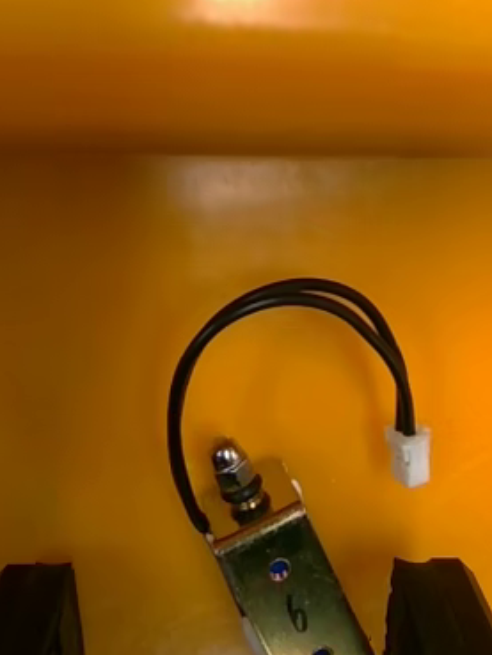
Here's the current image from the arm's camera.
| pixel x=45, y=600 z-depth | 9.4cm. |
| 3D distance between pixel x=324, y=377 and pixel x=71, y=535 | 4.5cm. |
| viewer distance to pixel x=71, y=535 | 10.8cm. |
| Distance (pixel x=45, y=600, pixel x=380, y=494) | 5.3cm. |
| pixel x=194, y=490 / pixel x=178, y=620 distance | 2.2cm. |
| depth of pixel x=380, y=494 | 11.6cm. |
